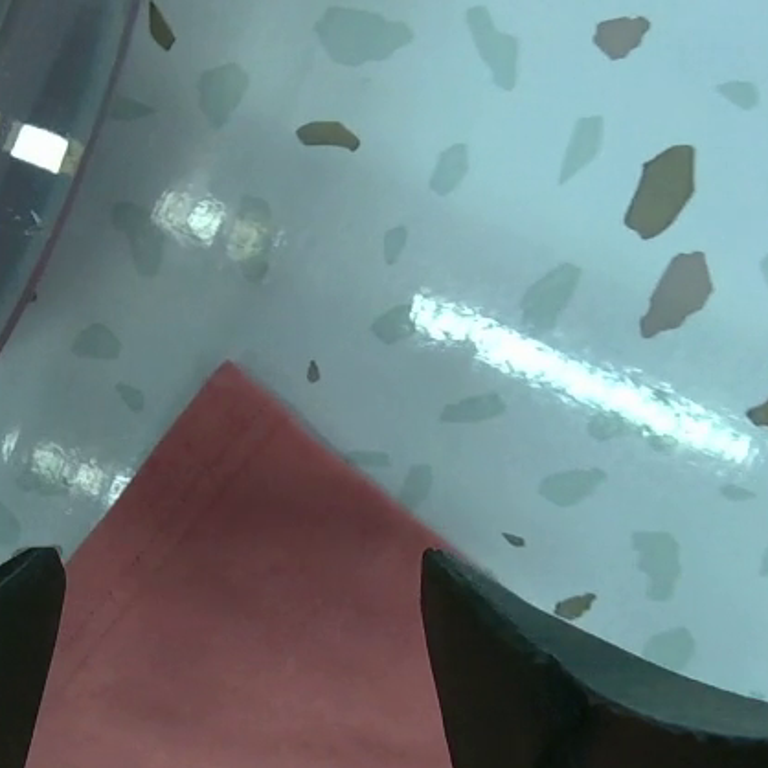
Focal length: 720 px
Operator: Sliding the cloth at <239, 730> straight sideways out of the frame, which way is the shorter trip, left or right? Answer in JSON.
Robot: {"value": "left"}
Operator: Should the camera swing right or left to bring the cloth at <239, 730> toward the centre of the view? Answer in JSON.
Robot: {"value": "left"}
